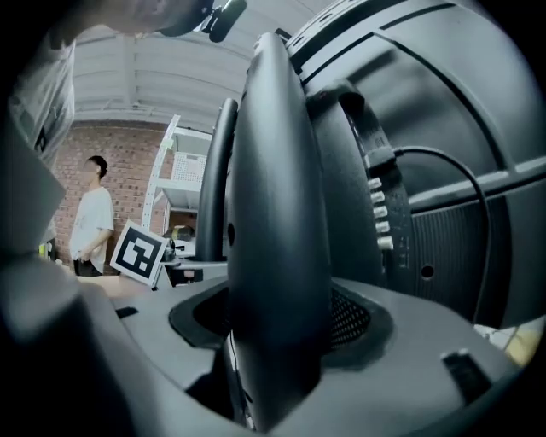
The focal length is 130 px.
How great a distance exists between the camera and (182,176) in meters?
0.78

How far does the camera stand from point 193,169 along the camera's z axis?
2.669ft

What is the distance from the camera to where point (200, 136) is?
0.85 meters

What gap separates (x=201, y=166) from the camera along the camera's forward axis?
2.758ft

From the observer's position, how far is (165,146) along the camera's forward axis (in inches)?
27.33
